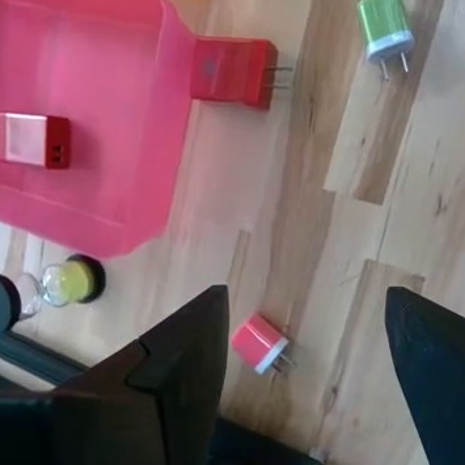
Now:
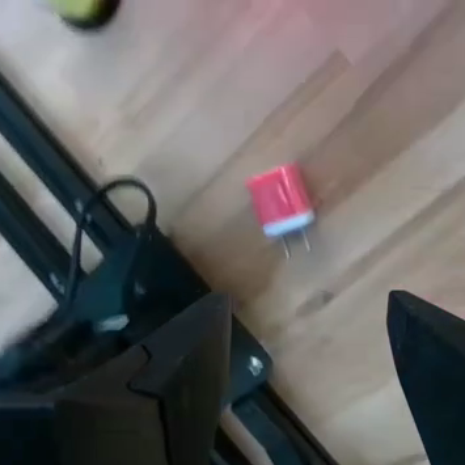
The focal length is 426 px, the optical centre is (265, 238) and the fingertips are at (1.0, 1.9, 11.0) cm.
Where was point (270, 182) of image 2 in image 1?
[244, 335]
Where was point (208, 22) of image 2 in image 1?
[159, 257]
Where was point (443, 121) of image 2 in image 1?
[328, 233]
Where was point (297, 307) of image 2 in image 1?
[320, 408]
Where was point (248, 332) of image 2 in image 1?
[297, 451]
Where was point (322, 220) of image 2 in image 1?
[297, 338]
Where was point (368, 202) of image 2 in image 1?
[318, 308]
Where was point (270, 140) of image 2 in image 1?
[234, 304]
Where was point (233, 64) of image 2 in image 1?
[186, 272]
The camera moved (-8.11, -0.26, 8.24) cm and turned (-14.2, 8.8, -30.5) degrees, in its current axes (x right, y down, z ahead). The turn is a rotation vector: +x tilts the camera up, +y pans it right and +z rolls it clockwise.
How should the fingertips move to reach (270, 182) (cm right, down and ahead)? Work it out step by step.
Same point in image 1: (244, 335)
Lens distortion: small
Without the rotation = (244, 335) rotated by (14.2, -8.8, 30.5) degrees = (162, 192)
Shift in x = 162 − 270 = -108 px
Pixels from centre = 162 − 265 = -103 px
Depth = (focal length × move right − pixels from centre × move ahead) ÷ shift = (426 × (-8.11) − (-103) × 8.24) ÷ (-108) = (-3454.86 − (-848.72)) ÷ (-108) = -2606.14 ÷ (-108) = 24.1 cm
Right of the camera = (x − centre x) × depth ÷ focal length = (270 − 265) × 24.1 ÷ 426 = 0.3 cm
Down from the camera = (y − centre y) × depth ÷ focal length = (182 − 238) × 24.1 ÷ 426 = -3.2 cm
From the fingertips = (right, down, depth) − fingertips = (0.3, -3.2, 24.1) − (1.0, 1.9, 11.0) = (-0.7, -5.1, 13.1) cm
Between the fingers? no
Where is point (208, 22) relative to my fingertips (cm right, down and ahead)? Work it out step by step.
Same point in image 1: (159, 257)
Lens distortion: small
Without the rotation = (159, 257) rotated by (14.2, -8.8, 30.5) degrees = (118, 73)
Shift in x = 118 − 208 = -90 px
Pixels from centre = 118 − 265 = -147 px
Depth = (focal length × move right − pixels from centre × move ahead) ÷ shift = (426 × (-8.11) − (-147) × 8.24) ÷ (-90) = (-3454.86 − (-1211.28)) ÷ (-90) = -2243.58 ÷ (-90) = 24.9 cm
Right of the camera = (x − centre x) × depth ÷ focal length = (208 − 265) × 24.9 ÷ 426 = -3.3 cm
Down from the camera = (y − centre y) × depth ÷ focal length = (22 − 238) × 24.9 ÷ 426 = -12.6 cm
From the fingertips = (right, down, depth) − fingertips = (-3.3, -12.6, 24.9) − (1.0, 1.9, 11.0) = (-4.3, -14.5, 13.9) cm
Between the fingers? no
